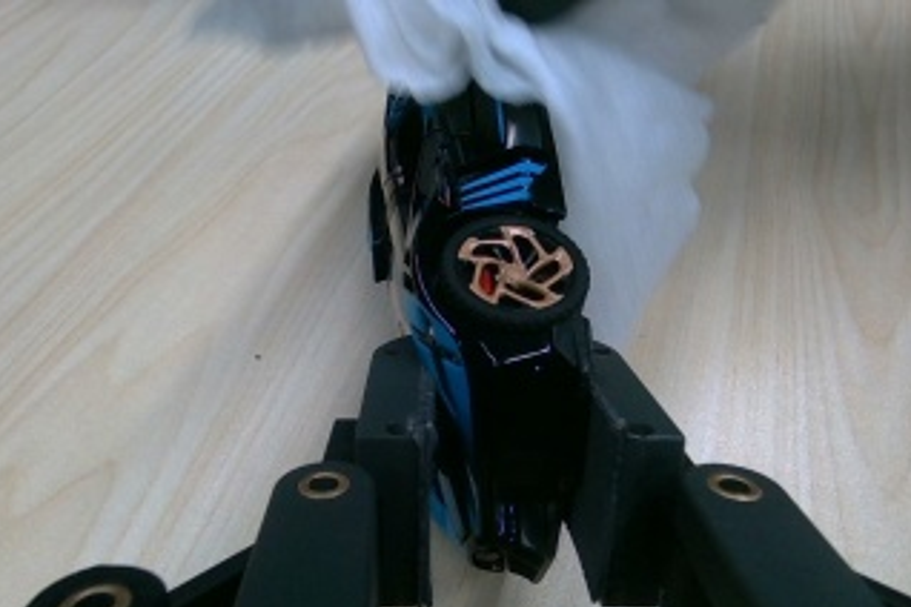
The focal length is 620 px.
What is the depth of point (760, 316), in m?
0.165
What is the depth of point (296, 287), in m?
0.174
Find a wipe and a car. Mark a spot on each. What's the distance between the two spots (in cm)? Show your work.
Wipe: pixel (611, 64), depth ≈ 9.9 cm
Car: pixel (479, 264), depth ≈ 8.0 cm
Difference across the image ≈ 4.1 cm
Depth difference = 9.9 - 8.0 = 1.9 cm
Straight-line distance = √(difference across the image² + depth difference²) = √(4.1² + 1.9²) = 4.5 cm
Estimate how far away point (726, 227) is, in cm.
18.5
